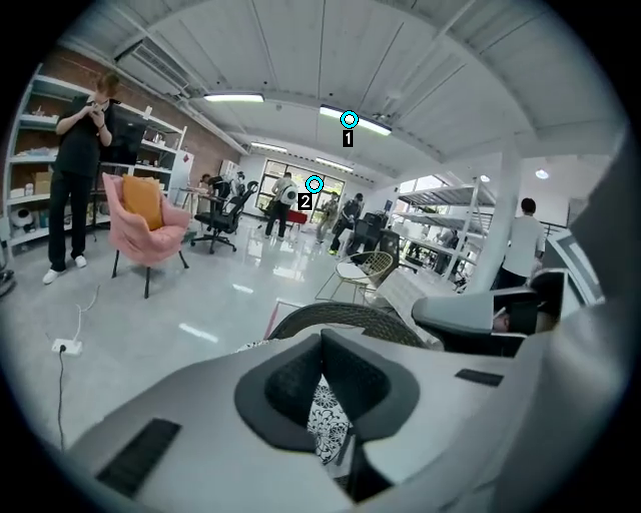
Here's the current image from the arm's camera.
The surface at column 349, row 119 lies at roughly 1.85 meters from the camera.
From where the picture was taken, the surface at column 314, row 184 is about 4.81 meters away.
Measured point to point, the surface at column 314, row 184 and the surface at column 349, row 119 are 3.03 meters apart.
